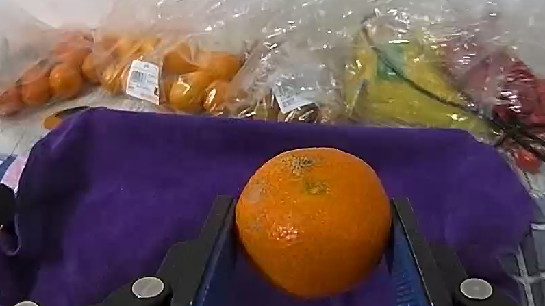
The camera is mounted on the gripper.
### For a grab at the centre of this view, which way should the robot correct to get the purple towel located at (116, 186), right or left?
Left

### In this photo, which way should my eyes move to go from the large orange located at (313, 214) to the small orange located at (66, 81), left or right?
Left

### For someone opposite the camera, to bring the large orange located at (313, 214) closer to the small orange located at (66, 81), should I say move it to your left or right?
Right

